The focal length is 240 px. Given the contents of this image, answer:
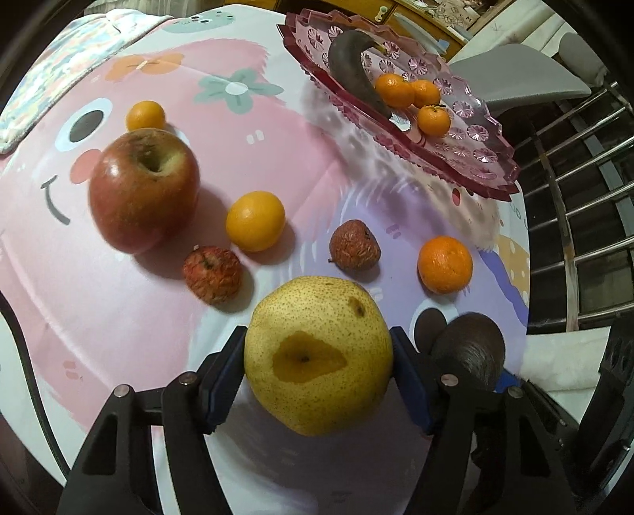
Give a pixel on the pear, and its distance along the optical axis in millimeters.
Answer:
(317, 355), 85 millimeters

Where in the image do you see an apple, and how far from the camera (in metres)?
[144, 197], 0.080 metres

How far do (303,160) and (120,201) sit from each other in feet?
0.426

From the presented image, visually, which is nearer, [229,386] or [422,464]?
[229,386]

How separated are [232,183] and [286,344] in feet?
0.367

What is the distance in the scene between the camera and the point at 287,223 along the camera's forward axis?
0.503 feet

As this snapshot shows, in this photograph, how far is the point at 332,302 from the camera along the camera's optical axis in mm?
88

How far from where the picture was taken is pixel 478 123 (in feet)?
0.699

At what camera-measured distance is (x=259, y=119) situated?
16.6cm

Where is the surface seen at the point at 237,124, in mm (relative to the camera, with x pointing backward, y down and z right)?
(-159, -112, -61)

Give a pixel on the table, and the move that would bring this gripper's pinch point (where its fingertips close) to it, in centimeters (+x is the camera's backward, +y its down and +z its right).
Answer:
(277, 159), offset (-3.2, -11.4, -2.7)

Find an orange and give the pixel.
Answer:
(445, 264)

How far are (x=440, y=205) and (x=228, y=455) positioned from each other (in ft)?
0.865

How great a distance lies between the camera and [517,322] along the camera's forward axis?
0.223 meters

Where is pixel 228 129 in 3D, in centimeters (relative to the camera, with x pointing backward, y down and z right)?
(-15.5, -10.5, -6.6)

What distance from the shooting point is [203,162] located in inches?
5.66

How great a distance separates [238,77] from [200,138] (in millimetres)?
90

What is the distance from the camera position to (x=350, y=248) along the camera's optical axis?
5.39 inches

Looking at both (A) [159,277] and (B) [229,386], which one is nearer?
(B) [229,386]

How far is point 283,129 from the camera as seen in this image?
170 millimetres

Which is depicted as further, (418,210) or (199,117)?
(418,210)

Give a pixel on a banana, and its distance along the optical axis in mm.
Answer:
[353, 67], 169 mm

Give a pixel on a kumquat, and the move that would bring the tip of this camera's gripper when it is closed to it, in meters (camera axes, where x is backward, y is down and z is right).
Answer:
(256,221), offset (0.012, -0.059, -0.030)
